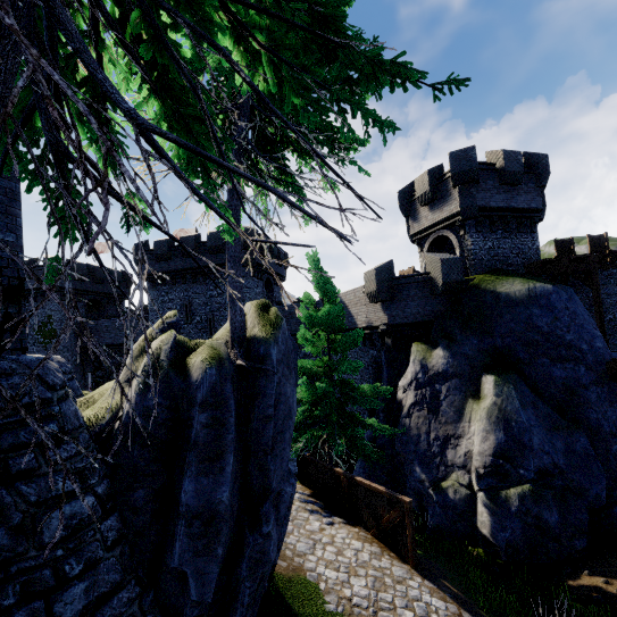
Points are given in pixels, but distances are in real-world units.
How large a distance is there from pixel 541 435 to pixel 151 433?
1416 cm

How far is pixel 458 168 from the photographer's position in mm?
19518

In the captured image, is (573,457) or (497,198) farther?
(497,198)

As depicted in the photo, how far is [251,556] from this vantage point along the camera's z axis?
5.36 metres

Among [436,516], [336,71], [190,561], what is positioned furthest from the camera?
[436,516]

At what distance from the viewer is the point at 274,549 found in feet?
18.4

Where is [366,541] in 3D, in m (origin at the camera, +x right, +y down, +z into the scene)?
(1.84, 7.42, 11.47)

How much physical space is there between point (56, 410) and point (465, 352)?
52.7 feet

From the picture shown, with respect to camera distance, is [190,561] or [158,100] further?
[190,561]

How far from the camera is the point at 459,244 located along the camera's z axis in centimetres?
2061

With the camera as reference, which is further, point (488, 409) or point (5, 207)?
point (488, 409)

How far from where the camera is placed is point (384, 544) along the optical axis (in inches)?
454

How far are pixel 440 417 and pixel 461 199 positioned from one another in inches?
460

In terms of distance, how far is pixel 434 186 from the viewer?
2175 cm

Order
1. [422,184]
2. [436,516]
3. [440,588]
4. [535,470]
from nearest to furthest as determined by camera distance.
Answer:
[440,588]
[535,470]
[436,516]
[422,184]

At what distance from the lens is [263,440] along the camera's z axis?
5.49 m

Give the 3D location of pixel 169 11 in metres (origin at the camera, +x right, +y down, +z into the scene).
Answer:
(-0.78, -1.67, 2.07)

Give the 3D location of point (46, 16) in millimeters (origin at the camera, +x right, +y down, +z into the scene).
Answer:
(-1504, -1670, 2103)

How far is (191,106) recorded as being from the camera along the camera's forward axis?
11.4 ft

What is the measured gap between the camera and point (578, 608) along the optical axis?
9.84 meters

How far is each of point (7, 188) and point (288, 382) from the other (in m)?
7.25

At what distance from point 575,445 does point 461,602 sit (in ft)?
25.2

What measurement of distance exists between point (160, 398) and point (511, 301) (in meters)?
17.0
